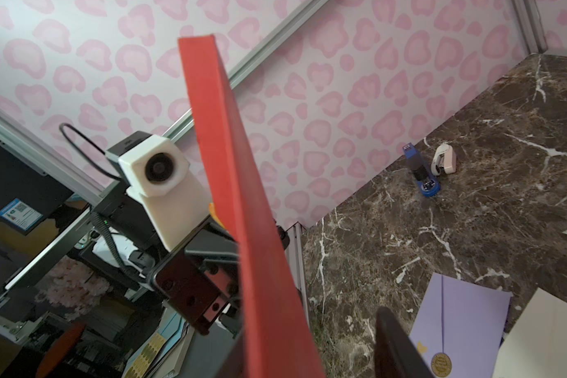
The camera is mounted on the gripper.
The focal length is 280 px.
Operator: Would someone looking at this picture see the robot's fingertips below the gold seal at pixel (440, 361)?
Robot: No.
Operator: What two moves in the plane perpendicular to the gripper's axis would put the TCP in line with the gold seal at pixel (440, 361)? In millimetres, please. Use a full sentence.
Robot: The sideways and vertical offset from the gripper's axis to the gold seal at pixel (440, 361) is 155 millimetres right and 280 millimetres down.
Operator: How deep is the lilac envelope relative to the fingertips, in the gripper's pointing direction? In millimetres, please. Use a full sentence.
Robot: Along the gripper's pointing direction, the lilac envelope lies ahead of the fingertips by 192 millimetres.
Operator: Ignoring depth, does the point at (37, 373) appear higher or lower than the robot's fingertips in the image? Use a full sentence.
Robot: The point at (37, 373) is lower in the image.
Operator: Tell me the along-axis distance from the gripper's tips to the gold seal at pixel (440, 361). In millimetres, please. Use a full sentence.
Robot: In the gripper's forward direction, the gap from the tips to the gold seal at pixel (440, 361) measures 151 millimetres.
